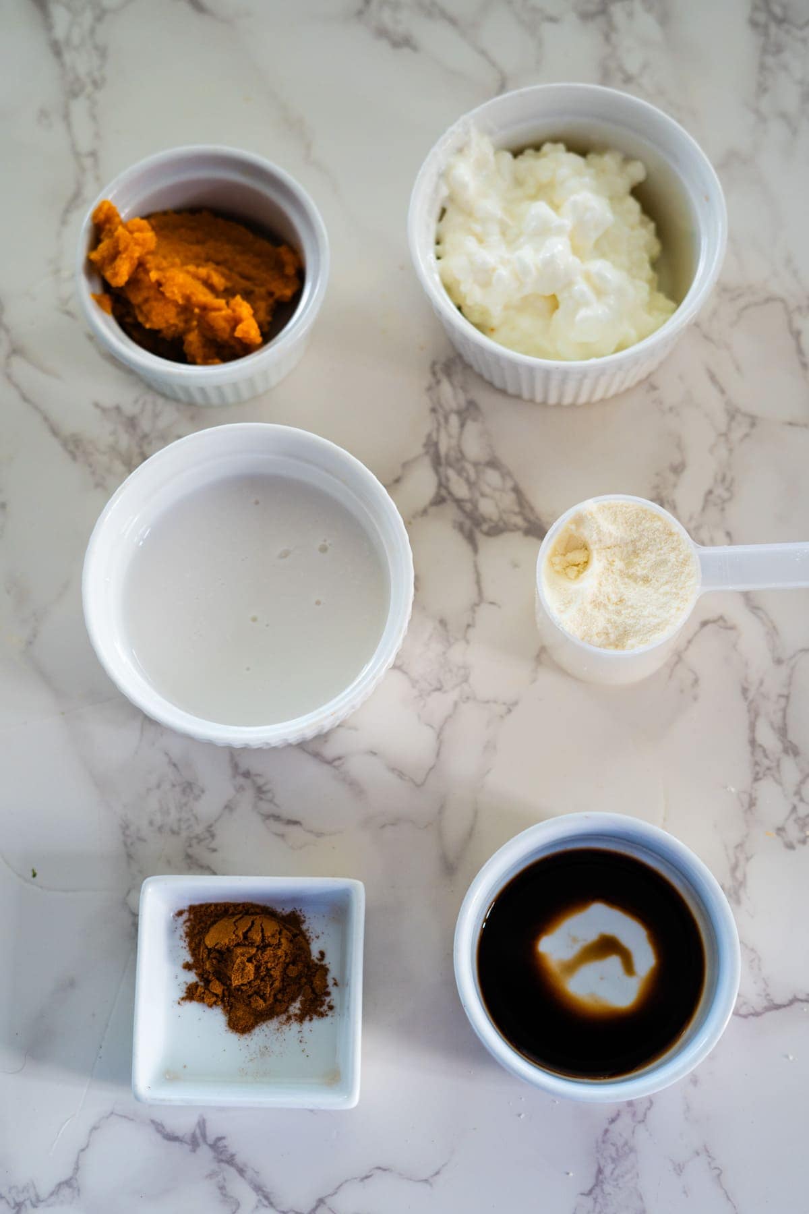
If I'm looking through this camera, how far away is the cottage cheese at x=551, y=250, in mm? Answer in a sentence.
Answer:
In this image, the depth of the cottage cheese at x=551, y=250 is roughly 541 mm.
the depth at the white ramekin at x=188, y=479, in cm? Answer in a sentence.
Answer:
The white ramekin at x=188, y=479 lies at roughly 56.1 cm from the camera.
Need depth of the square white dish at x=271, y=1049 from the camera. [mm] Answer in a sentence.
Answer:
The camera sees the square white dish at x=271, y=1049 at a depth of 538 mm.
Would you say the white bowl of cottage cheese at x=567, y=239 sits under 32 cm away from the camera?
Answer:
no
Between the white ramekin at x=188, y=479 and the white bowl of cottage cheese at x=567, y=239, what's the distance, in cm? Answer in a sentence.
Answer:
distance from the white ramekin at x=188, y=479 to the white bowl of cottage cheese at x=567, y=239 is roughly 13.7 cm
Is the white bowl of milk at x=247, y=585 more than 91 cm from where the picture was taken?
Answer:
no
